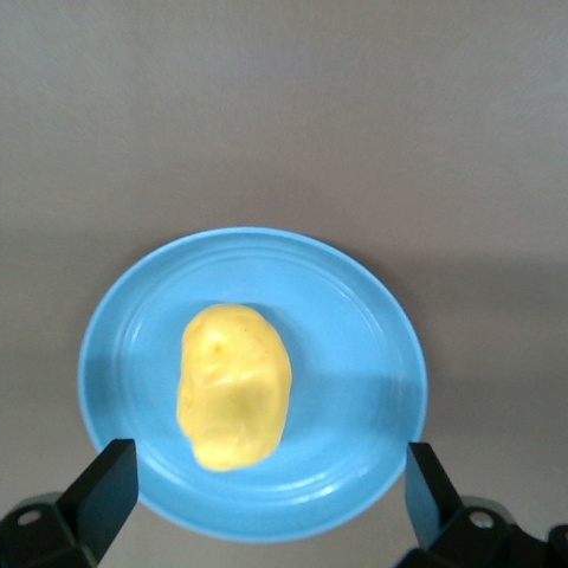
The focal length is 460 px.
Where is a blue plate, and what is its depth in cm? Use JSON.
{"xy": [359, 393], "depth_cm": 27.0}
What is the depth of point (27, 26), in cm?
23.2
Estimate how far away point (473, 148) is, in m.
0.242
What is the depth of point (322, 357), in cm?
26.7
